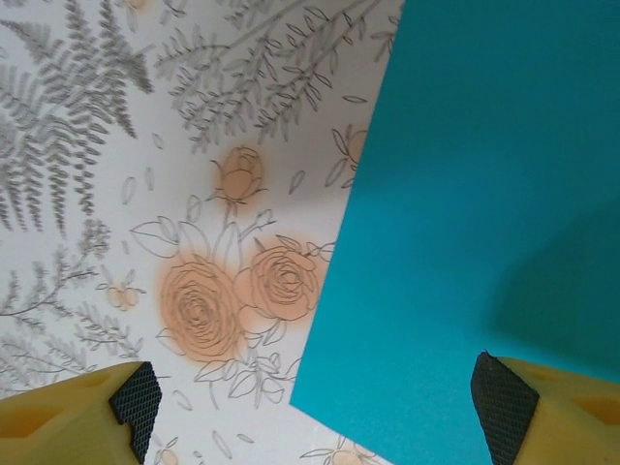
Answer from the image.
The sideways correction needed to align the end effector with the blue paper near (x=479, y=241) is 4.4 cm to the right.
The depth of the blue paper is 10.2 cm.
